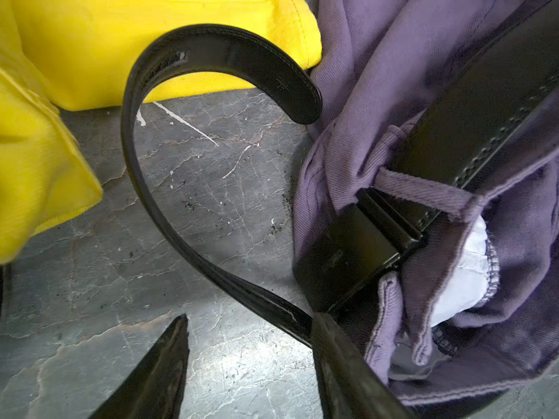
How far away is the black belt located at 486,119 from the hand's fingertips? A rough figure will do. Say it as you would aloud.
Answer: fourteen centimetres
